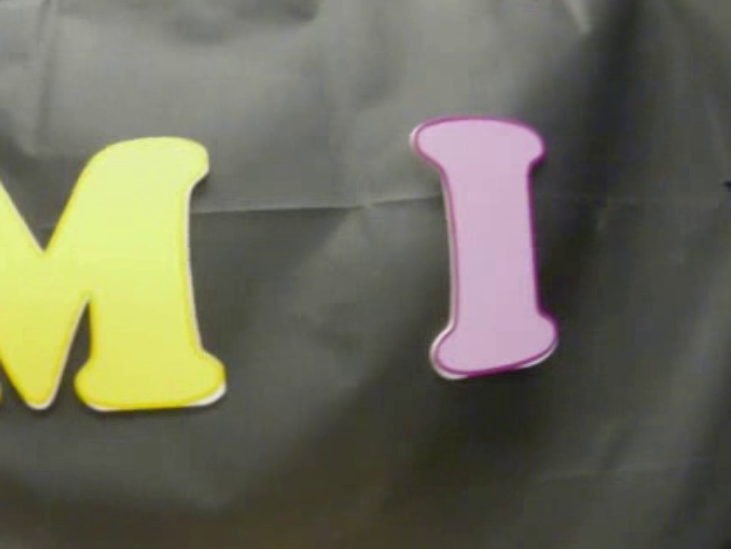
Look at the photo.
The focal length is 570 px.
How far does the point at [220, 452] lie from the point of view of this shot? That's 56.7cm.
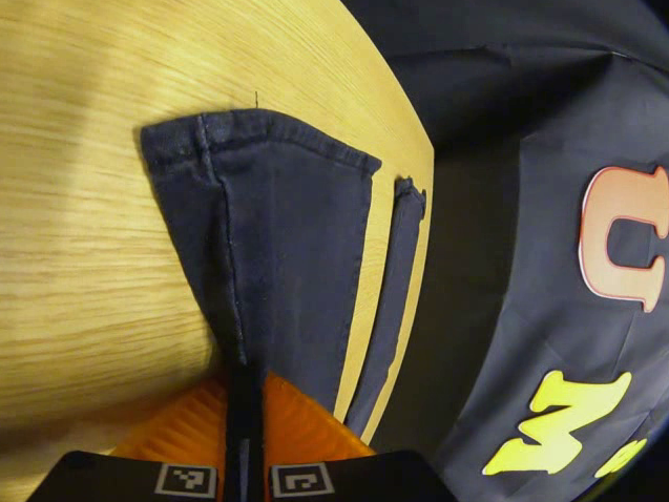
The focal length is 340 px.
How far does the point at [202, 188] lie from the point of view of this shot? That's 10.0cm.
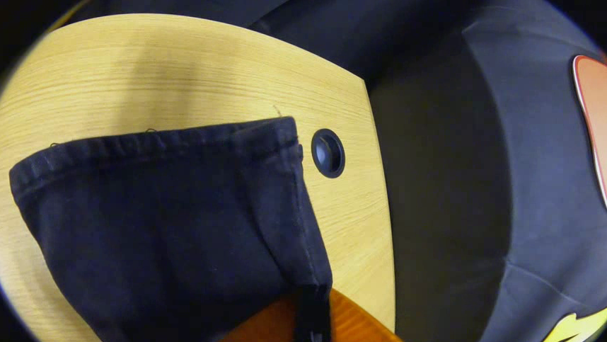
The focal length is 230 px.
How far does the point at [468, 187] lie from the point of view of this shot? That's 22.1cm.
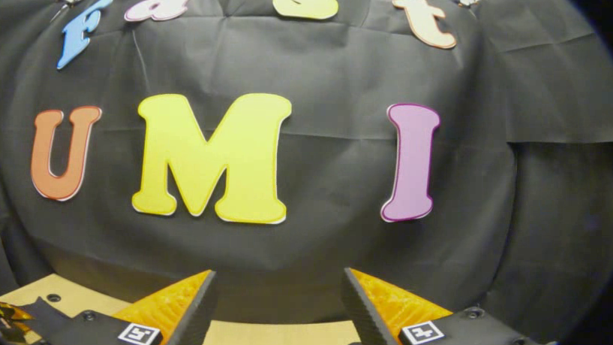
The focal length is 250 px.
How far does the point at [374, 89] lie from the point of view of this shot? That's 59.3cm.
